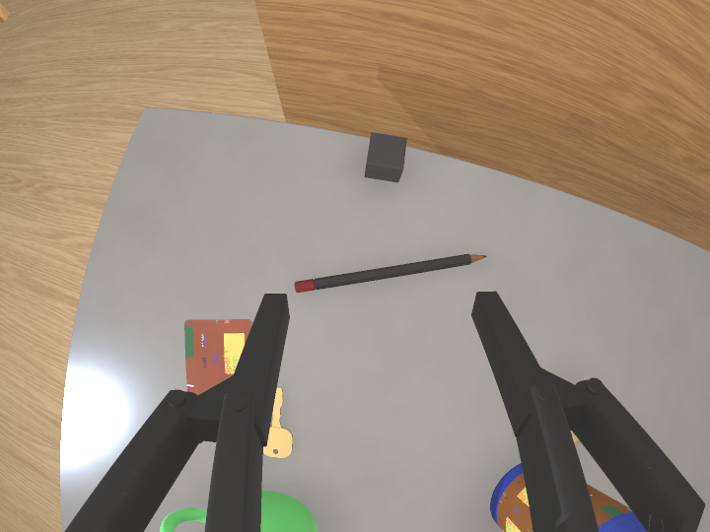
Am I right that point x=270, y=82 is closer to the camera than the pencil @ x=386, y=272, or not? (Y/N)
N.
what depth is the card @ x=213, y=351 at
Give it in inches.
10.0
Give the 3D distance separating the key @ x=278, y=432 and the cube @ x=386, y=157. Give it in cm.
21.3
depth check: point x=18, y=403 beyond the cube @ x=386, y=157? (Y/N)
Y.
